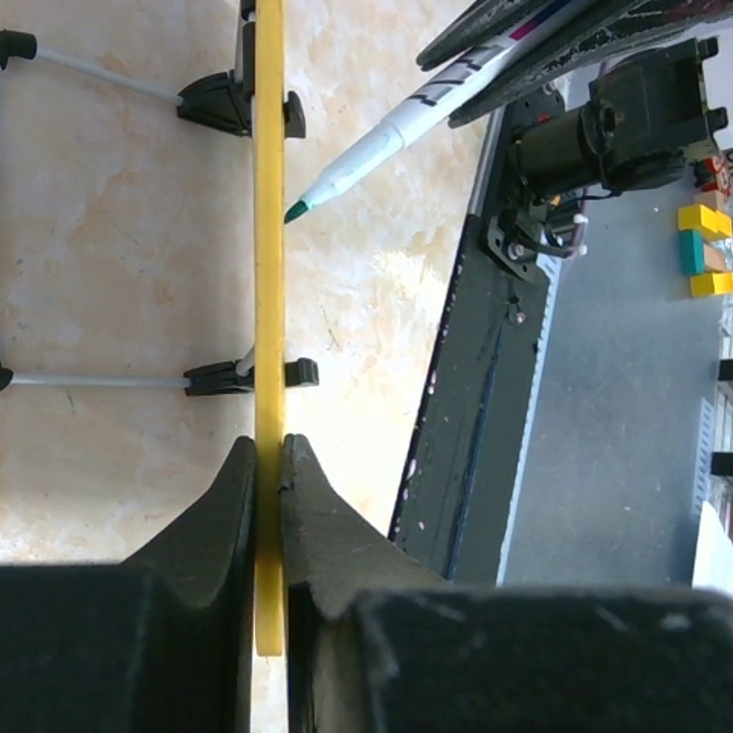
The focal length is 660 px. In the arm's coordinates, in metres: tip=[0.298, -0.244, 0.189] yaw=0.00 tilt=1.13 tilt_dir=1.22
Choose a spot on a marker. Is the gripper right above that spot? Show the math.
Marker: pixel (452, 87)
Spot straight below the gripper: (34, 456)
Error right in the image ≈ 0.039 m
Error up in the image ≈ 0.092 m
Image right, in the arm's axes = (cos(yaw), sin(yaw)) = (cos(0.00), sin(0.00)) = (1.000, 0.000)
Image up, in the arm's axes = (-sin(yaw), cos(yaw)) = (0.000, 1.000)
Move = error right · image right + error up · image up = 0.039 · (1.000, 0.000) + 0.092 · (0.000, 1.000) = (0.039, 0.092) m
New position = tip + move = (0.298, -0.244) + (0.039, 0.092) = (0.337, -0.152) m
Length of the move = √(0.039² + 0.092²) = 0.100 m
Lined up (within 0.02 m)? 0.100 ≥ 0.02, so no
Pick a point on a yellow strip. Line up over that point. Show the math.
Yellow strip: pixel (268, 103)
Spot straight below the gripper: (34, 456)
Error right in the image ≈ -0.010 m (as if seen from straight overhead; perspective puts the point's pixel right of the landing spot)
Error up in the image ≈ 0.076 m
Image right, in the arm's axes = (cos(yaw), sin(yaw)) = (cos(0.00), sin(0.00)) = (1.000, 0.000)
Image up, in the arm's axes = (-sin(yaw), cos(yaw)) = (0.000, 1.000)
Move = error right · image right + error up · image up = -0.010 · (1.000, 0.000) + 0.076 · (0.000, 1.000) = (-0.010, 0.076) m
New position = tip + move = (0.298, -0.244) + (-0.010, 0.076) = (0.288, -0.168) m
Length of the move = √((-0.010)² + 0.076²) = 0.077 m
Lined up before the move (within 0.02 m)? 0.077 ≥ 0.02, so no
